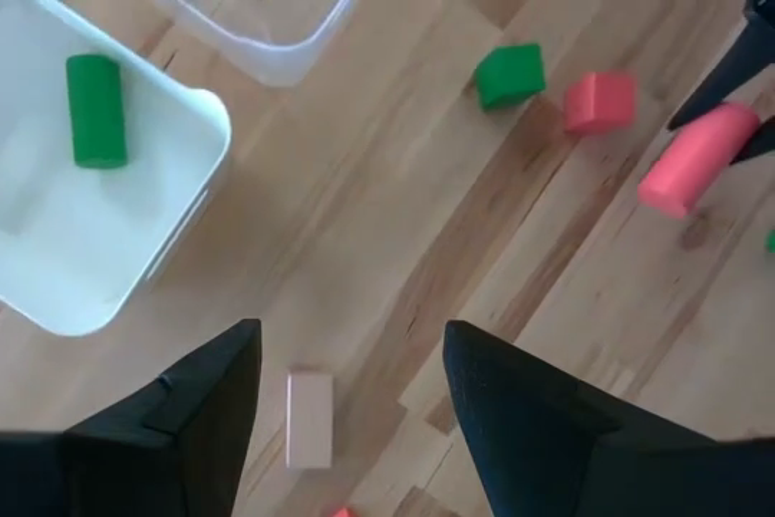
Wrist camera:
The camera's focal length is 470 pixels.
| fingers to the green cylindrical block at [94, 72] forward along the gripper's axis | 194 mm. |
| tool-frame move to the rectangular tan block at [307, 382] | 18 mm left, 122 mm down and 163 mm forward. |
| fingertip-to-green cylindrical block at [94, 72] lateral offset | 142 mm left. |
